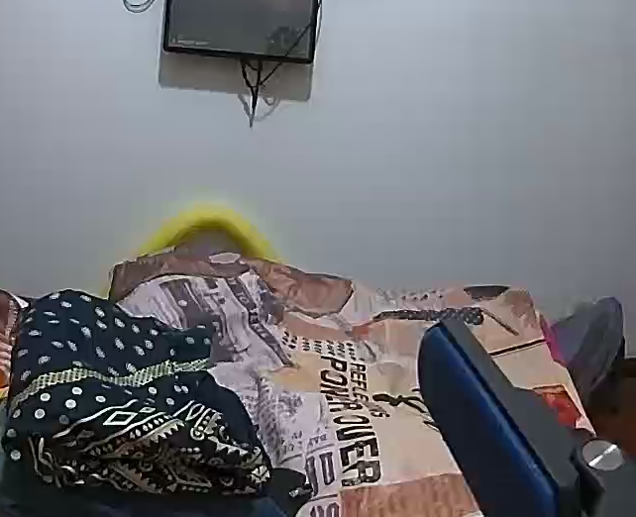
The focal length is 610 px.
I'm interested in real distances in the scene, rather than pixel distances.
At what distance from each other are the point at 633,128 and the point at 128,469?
6.208 ft

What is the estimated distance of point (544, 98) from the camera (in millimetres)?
1710

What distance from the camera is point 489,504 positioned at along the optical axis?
0.359ft

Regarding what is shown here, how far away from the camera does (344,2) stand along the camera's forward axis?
1.541 meters

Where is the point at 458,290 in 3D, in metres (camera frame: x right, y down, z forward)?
(0.260, 0.064, 1.109)

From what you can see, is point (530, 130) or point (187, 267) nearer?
point (187, 267)

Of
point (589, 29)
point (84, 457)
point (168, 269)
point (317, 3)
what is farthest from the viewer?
point (589, 29)

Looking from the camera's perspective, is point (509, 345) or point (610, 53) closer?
point (509, 345)

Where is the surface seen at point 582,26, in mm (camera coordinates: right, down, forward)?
(848, -660, 1660)

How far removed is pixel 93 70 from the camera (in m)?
1.500

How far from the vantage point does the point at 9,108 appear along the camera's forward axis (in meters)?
1.492

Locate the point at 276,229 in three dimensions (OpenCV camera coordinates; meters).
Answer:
(-0.116, -0.082, 1.713)

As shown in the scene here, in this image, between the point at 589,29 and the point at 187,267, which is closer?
the point at 187,267

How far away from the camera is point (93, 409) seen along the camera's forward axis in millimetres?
411

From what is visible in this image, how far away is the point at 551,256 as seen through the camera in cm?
187.6

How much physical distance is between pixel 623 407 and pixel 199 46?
177.8 cm

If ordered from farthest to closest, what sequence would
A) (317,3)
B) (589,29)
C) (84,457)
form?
(589,29), (317,3), (84,457)

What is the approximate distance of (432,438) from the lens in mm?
641

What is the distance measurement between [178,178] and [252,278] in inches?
29.80

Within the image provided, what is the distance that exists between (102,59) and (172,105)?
0.758ft

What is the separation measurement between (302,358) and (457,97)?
1.080 m

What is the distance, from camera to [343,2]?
60.65 inches

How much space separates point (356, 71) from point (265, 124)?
28.7cm
